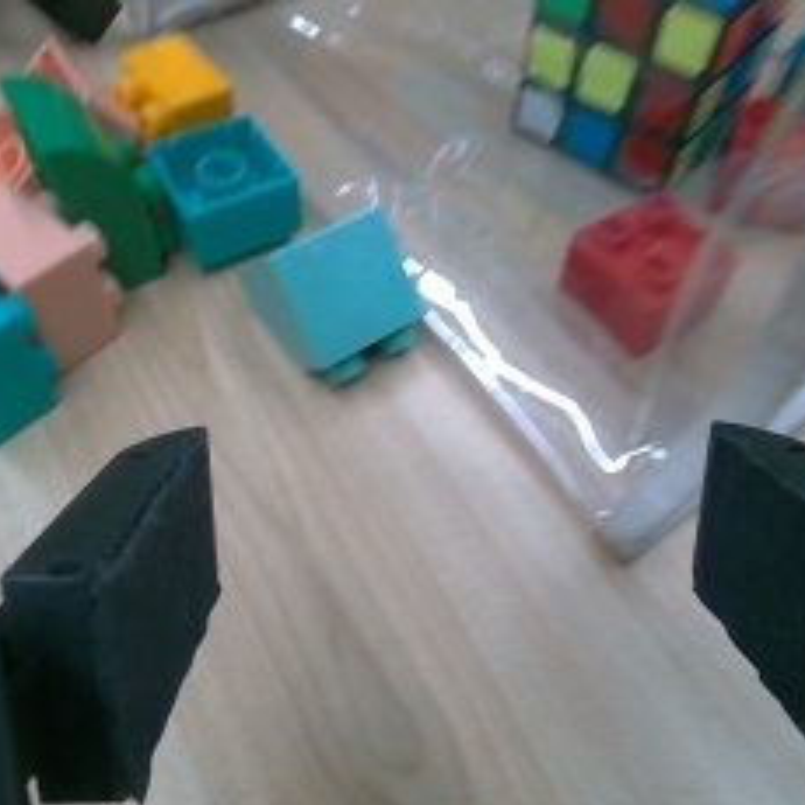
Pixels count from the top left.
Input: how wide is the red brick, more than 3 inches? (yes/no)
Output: No
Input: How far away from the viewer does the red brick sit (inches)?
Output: 7.4
